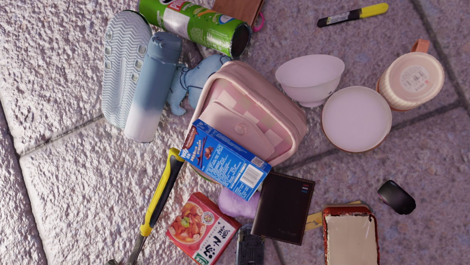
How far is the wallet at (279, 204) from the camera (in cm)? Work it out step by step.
Edges: (289, 175), (275, 240)
True size across the line of sight ~ 12.2 cm
Size in pixels = sqrt((289 - 275)**2 + (240 - 175)**2) = 66 px
Focal length ~ 340 px
Depth = focal length * true size / size in pixels = 340 * 12.2 / 66 = 62.8 cm
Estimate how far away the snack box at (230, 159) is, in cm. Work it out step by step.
Edges: (187, 134), (261, 183)
True size across the line of sight ~ 15.9 cm
Size in pixels = sqrt((261 - 187)**2 + (183 - 134)**2) = 89 px
Depth = focal length * true size / size in pixels = 340 * 15.9 / 89 = 60.7 cm
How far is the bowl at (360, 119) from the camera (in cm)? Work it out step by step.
Edges: (320, 119), (392, 119)
True size across the line of sight ~ 12.4 cm
Size in pixels = 392 - 320 = 72 px
Depth = focal length * true size / size in pixels = 340 * 12.4 / 72 = 58.6 cm
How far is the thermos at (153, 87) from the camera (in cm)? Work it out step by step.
Edges: (169, 32), (137, 141)
True size across the line of sight ~ 22.4 cm
Size in pixels = sqrt((169 - 137)**2 + (141 - 32)**2) = 114 px
Depth = focal length * true size / size in pixels = 340 * 22.4 / 114 = 66.8 cm
